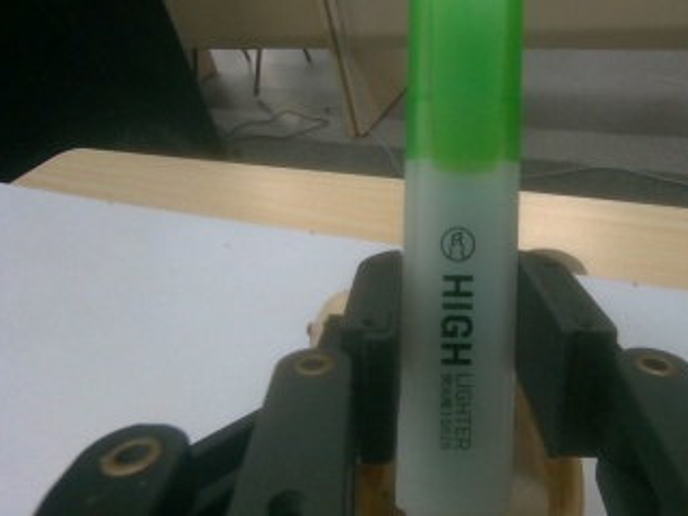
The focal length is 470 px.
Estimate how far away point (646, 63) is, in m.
1.942
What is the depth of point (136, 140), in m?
1.188
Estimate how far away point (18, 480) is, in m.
0.217
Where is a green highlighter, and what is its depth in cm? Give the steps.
Location: (459, 267)
Endpoints: (402, 256), (516, 259)
Apparent size = √((516 − 402)² + (259 − 256)²) = 114 px
Physical size ≈ 2.1 cm
Distance = focal length × physical size / apparent size = 470 × 2.1 / 114 = 8.7 cm
